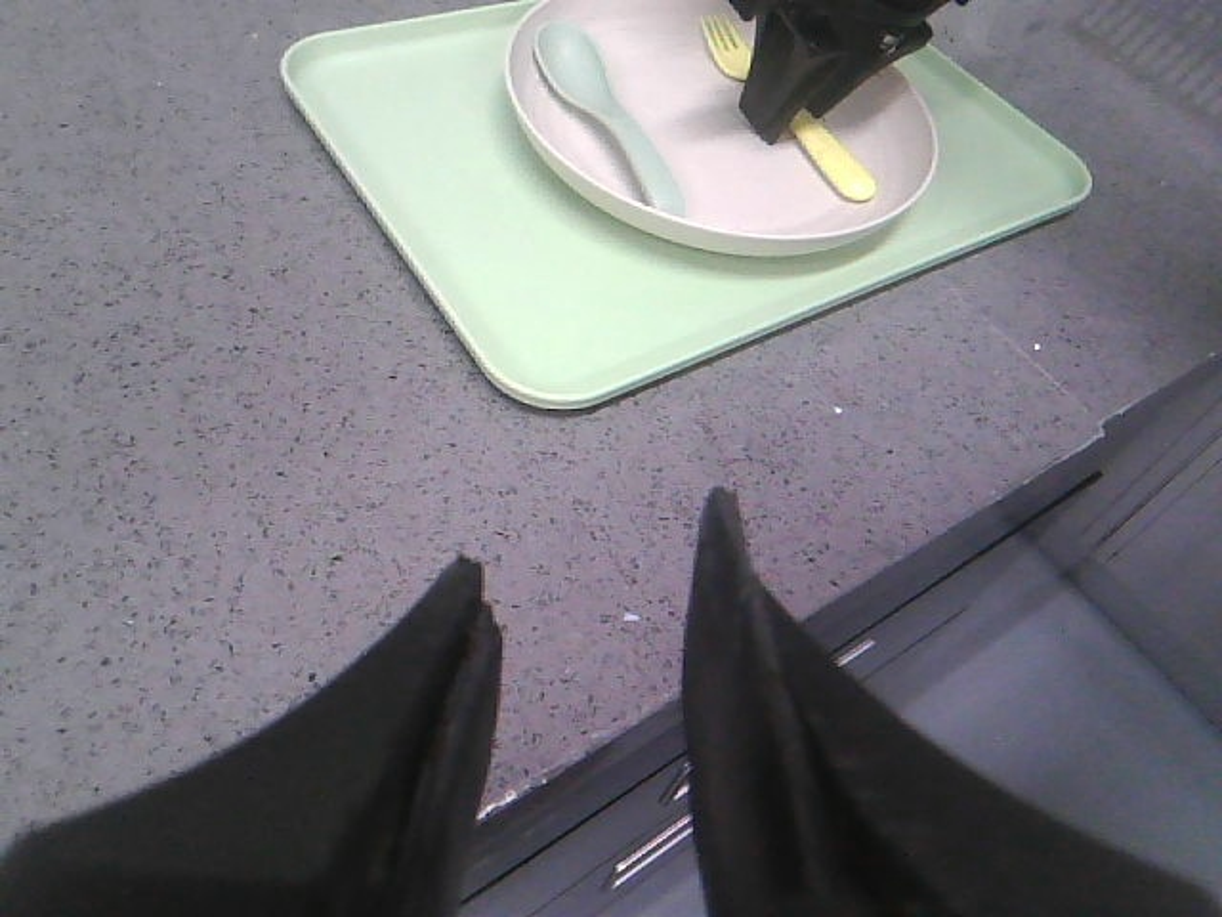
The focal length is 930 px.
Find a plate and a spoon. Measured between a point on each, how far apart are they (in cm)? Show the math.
Plate: at (757, 195), depth: about 47.1 cm
Spoon: at (566, 52), depth: about 49.2 cm
Offset across the image: about 12.5 cm
Depth offset = 49.2 - 47.1 = 2.1 cm
Total distance = sqrt(offset across the image^2 + depth offset^2) = sqrt(12.5^2 + 2.1^2) = 12.7 cm
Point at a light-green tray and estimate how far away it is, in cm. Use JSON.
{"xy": [575, 306], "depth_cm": 40.5}
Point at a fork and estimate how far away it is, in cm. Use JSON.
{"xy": [829, 153], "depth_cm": 49.7}
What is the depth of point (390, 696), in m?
0.085
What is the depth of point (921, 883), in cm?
6.1
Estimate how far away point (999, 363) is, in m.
0.429
